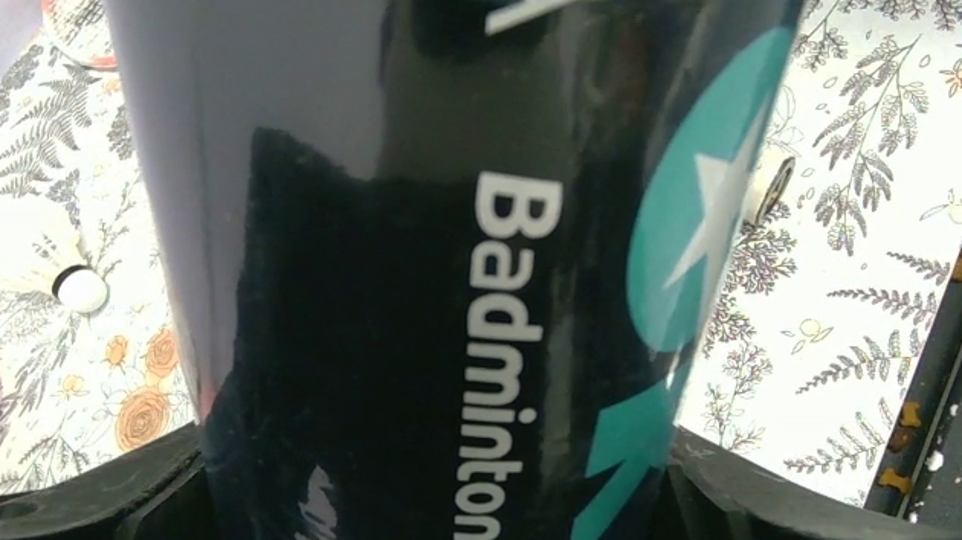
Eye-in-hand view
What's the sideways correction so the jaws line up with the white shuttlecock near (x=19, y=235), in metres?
0.267 left
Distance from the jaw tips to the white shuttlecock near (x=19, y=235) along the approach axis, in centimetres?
21.3
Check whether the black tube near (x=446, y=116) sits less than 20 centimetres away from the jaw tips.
yep
